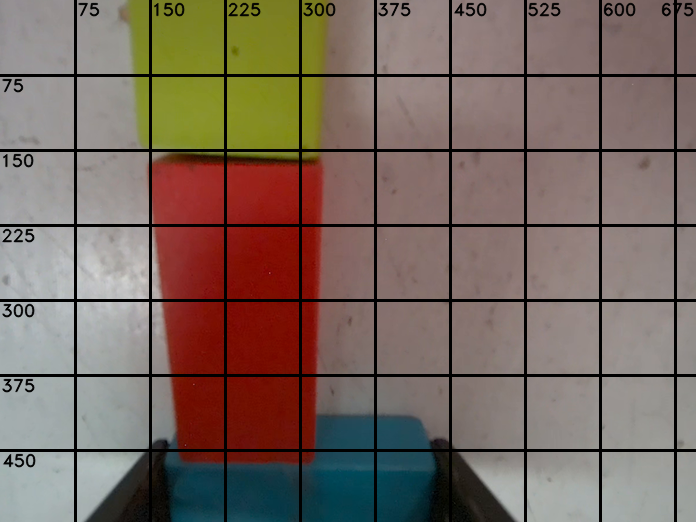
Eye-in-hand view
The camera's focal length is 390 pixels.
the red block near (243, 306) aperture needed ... 3.0 cm
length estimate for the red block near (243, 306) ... 6.1 cm
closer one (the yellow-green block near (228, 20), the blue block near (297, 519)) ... the yellow-green block
